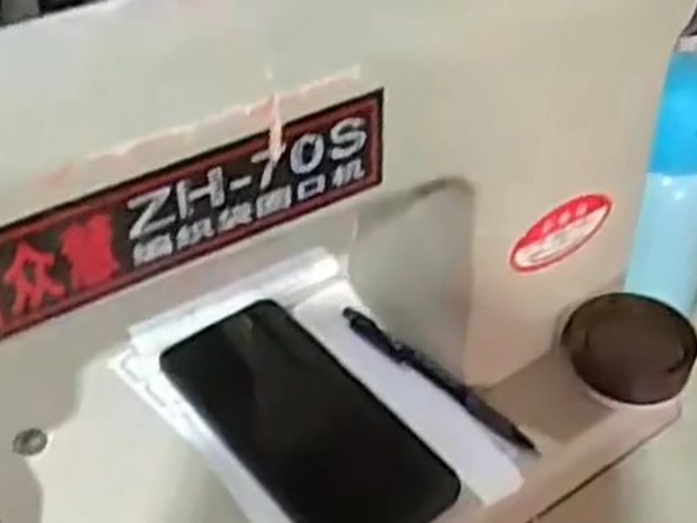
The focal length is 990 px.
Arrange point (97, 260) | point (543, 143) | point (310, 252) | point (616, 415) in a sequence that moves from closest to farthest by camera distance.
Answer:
point (97, 260)
point (543, 143)
point (616, 415)
point (310, 252)

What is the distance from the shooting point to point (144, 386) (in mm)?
535

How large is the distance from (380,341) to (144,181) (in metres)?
0.24

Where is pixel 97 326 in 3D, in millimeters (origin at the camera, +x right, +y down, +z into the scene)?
(-144, 38, 569)

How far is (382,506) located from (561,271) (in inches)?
6.25

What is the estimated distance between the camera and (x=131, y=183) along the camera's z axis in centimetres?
33.6

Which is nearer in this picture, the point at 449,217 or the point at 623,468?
the point at 449,217

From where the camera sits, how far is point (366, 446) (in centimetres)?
54.8

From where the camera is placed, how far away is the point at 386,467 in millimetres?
543

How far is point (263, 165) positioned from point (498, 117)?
5.31 inches

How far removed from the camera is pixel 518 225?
48.6cm

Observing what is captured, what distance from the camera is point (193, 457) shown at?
1.642 ft

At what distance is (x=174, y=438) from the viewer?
0.51 metres

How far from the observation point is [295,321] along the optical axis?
0.56 meters

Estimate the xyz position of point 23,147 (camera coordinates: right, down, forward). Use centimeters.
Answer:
(-10.3, -3.6, 31.4)

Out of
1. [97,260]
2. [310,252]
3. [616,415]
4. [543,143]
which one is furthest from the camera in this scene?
[310,252]

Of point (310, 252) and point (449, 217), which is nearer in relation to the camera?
point (449, 217)

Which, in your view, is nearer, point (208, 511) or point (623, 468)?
point (208, 511)

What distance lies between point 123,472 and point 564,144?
0.27 metres

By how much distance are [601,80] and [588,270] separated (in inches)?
4.74

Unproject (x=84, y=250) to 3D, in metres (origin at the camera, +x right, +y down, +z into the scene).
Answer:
(-0.091, -0.004, 0.340)

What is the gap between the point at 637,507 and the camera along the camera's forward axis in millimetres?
548

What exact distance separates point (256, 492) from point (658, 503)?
22.8cm
